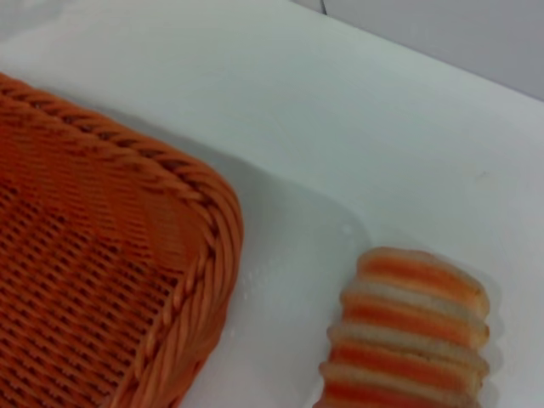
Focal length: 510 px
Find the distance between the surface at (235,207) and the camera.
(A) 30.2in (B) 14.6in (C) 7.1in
C
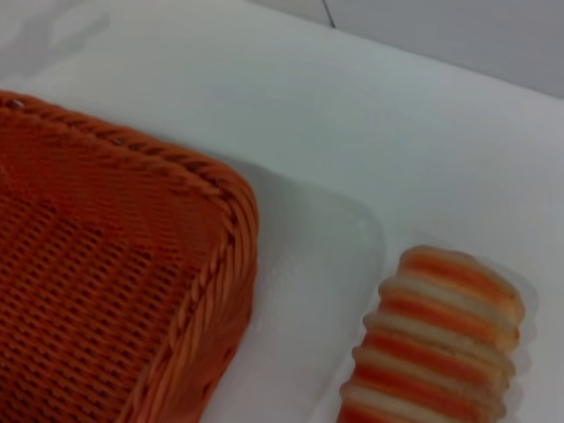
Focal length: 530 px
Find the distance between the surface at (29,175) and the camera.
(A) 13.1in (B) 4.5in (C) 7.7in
A
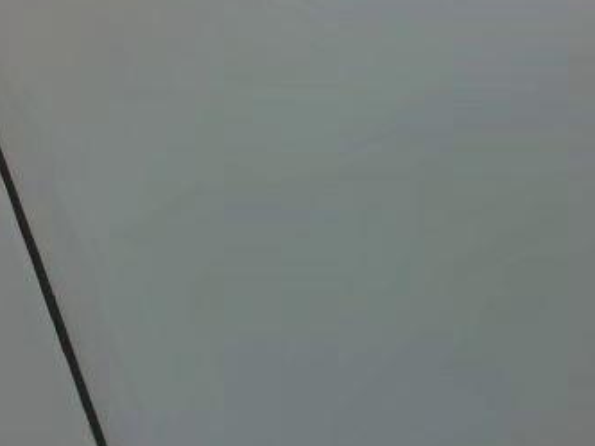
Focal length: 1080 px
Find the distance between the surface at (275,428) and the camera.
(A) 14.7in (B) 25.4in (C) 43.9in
A
